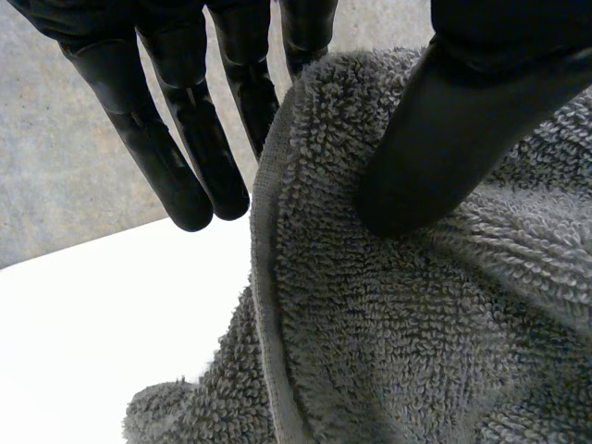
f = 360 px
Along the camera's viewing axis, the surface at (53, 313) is 407 mm out.
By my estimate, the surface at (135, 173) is 615 mm from the camera.
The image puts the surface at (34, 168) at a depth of 568 mm.
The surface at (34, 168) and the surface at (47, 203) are 57 mm apart.
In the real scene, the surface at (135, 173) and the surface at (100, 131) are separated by 83 mm, point to point.
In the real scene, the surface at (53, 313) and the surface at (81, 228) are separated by 243 mm, point to point.
